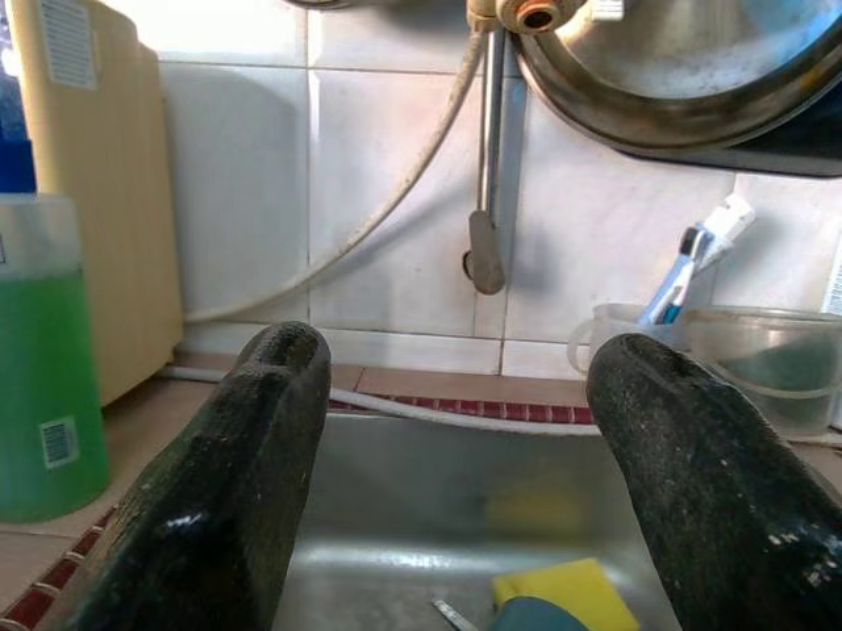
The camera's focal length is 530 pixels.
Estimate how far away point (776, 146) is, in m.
0.43
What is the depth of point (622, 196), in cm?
48.4
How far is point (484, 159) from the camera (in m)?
0.45
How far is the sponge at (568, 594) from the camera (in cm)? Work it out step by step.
Physical size ~ 10.2 cm
Endpoints: (495, 594), (619, 594)
Apparent size = 619 - 495 = 124 px
Depth = focal length * physical size / apparent size = 530 * 10.2 / 124 = 43.6 cm
